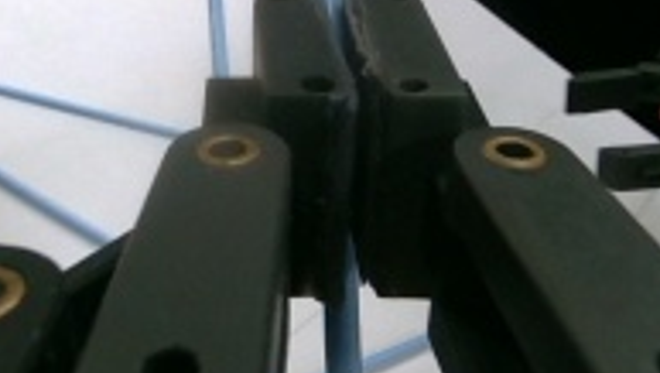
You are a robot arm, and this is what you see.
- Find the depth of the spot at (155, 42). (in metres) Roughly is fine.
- The spot at (155, 42) has a depth from the camera of 0.45m.
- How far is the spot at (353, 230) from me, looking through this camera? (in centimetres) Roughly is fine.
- The spot at (353, 230) sits 10cm from the camera.
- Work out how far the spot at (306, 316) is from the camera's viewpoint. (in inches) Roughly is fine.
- The z-distance from the camera to the spot at (306, 316) is 15in.
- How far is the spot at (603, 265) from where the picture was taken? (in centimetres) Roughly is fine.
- Relative to the camera, the spot at (603, 265) sits at a depth of 7cm.
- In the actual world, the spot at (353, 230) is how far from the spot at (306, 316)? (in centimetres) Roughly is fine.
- The direct distance between the spot at (353, 230) and the spot at (306, 316) works out to 28cm.
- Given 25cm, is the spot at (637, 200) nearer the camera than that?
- no
